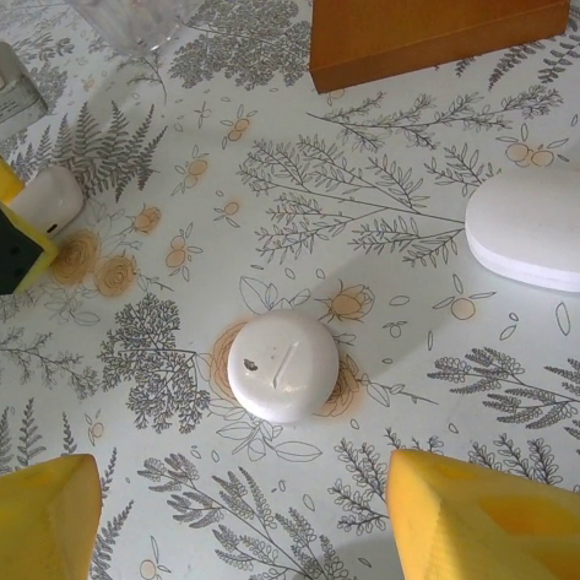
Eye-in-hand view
- Compute the depth of the round white case @ x=283, y=366 in camera coordinates.
(a) 9.9 cm
(b) 19.9 cm
- (b)
- Please give the horizontal and the vertical move that line up the jaws with the oval white case @ x=549, y=228.
(a) 11.1 cm right; 2.1 cm down
(b) 11.1 cm left; 2.1 cm down
(c) 11.1 cm left; 2.1 cm up
(d) 11.1 cm right; 2.1 cm up
- (d)
- Find the left/right offset of the round white case @ x=283, y=366 relative to the tips of the gripper. [centimeters]
- 1.9 cm right.
